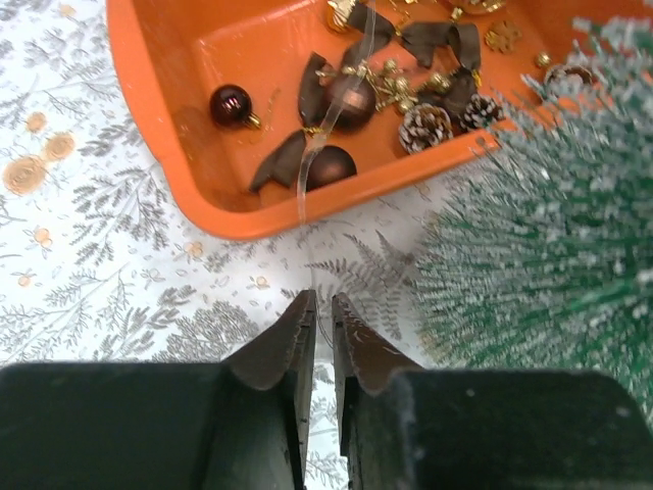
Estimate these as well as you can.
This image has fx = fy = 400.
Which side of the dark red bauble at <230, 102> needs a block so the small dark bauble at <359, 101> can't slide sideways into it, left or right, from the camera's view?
right
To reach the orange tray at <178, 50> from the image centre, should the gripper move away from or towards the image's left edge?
towards
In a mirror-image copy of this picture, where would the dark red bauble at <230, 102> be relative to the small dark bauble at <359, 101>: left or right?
right
